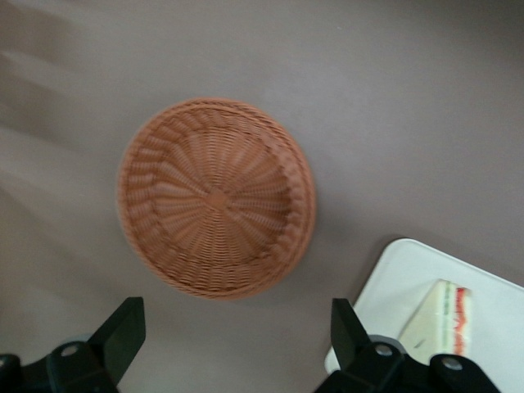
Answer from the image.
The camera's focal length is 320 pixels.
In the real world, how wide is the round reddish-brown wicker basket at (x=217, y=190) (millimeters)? Best guess: 288 mm.
